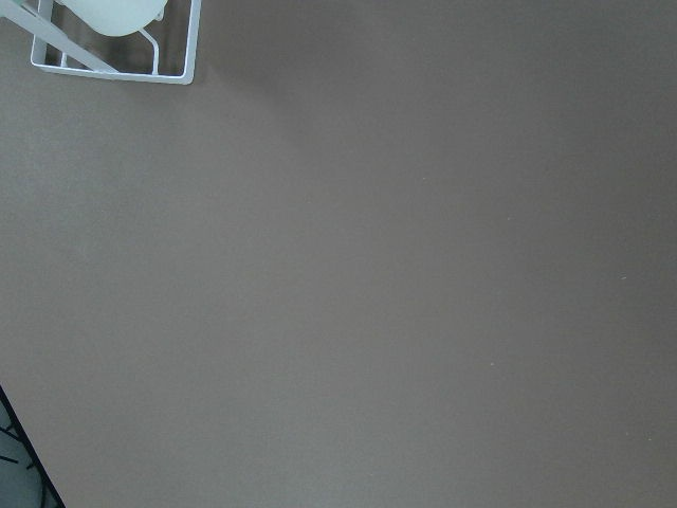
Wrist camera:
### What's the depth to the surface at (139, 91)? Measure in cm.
about 39.7 cm

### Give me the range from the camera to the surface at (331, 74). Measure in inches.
about 14.9 in

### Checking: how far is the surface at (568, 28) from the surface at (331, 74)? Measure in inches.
about 6.9 in

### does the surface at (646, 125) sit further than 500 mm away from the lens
no

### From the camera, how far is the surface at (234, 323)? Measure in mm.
about 389 mm

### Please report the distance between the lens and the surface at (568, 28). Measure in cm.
about 35.7 cm

